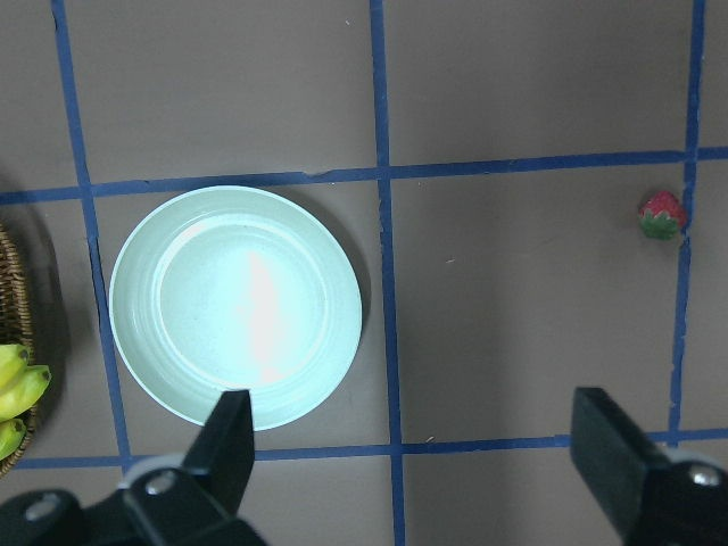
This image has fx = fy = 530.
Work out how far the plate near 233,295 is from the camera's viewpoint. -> 43.4 centimetres
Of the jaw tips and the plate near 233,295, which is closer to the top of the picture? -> the plate near 233,295
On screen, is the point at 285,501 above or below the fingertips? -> below
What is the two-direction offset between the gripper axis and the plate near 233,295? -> 13.1 centimetres to the left; 3.7 centimetres down
